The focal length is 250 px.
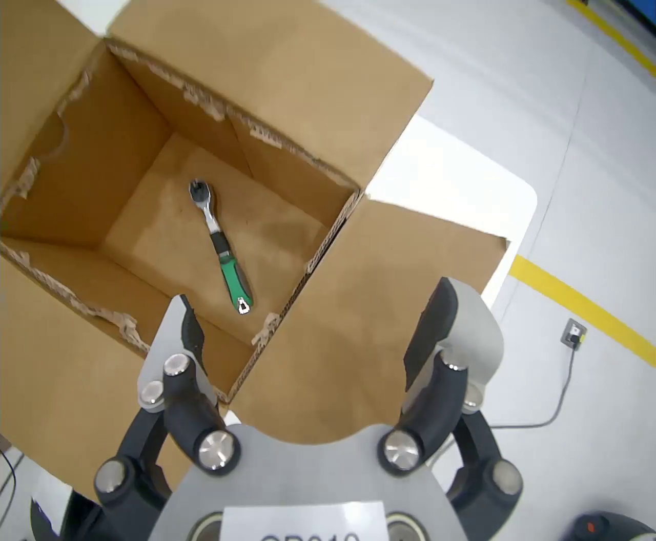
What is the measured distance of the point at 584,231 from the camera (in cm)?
109.4

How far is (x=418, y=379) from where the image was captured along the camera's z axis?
0.09m

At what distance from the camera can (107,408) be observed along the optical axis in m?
0.20

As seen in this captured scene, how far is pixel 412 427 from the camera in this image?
0.219ft

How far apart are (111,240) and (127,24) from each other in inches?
11.02

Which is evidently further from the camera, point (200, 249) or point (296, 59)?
point (200, 249)

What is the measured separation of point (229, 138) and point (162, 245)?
194mm

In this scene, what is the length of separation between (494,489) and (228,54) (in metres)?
0.34

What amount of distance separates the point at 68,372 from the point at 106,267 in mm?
182

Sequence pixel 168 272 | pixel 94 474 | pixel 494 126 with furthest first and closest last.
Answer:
pixel 494 126 → pixel 168 272 → pixel 94 474

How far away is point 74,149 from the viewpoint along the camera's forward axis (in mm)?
258

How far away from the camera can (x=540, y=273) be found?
1.05m

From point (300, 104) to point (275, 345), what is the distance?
229mm

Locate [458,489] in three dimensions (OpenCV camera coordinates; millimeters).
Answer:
(40, 63, 70)

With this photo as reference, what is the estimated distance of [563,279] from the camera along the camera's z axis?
3.470 feet

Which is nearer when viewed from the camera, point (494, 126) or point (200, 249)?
point (200, 249)

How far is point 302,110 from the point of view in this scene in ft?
0.76

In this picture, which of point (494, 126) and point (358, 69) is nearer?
point (358, 69)

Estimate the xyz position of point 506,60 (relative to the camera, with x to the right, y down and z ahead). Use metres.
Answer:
(0.958, -1.104, 1.150)

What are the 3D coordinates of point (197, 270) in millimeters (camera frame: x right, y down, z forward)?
(-188, -2, 375)

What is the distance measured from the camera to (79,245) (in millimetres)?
331

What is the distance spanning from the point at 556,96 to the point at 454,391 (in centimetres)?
187.7

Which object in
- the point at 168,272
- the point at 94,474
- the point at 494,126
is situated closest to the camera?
the point at 94,474
